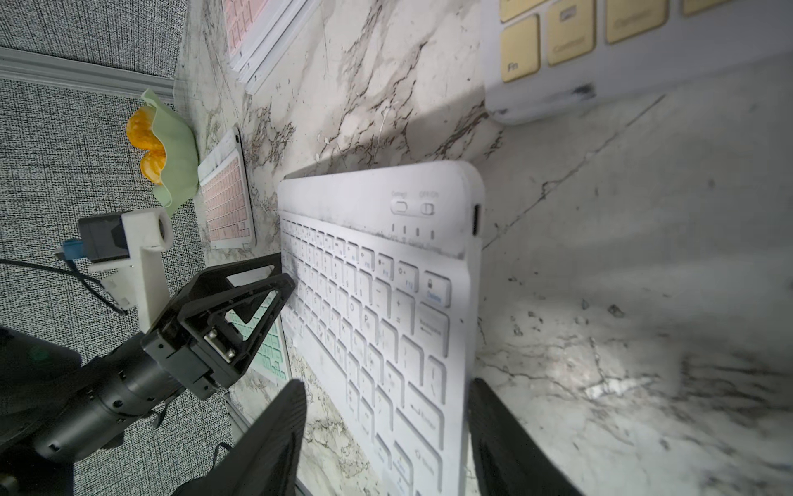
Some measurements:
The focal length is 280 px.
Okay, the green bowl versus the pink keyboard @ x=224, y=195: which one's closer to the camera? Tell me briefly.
The pink keyboard, it seems.

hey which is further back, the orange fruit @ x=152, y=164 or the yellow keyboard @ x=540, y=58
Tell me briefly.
The orange fruit sits farther back.

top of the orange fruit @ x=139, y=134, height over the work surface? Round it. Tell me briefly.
Its top is 10cm up.

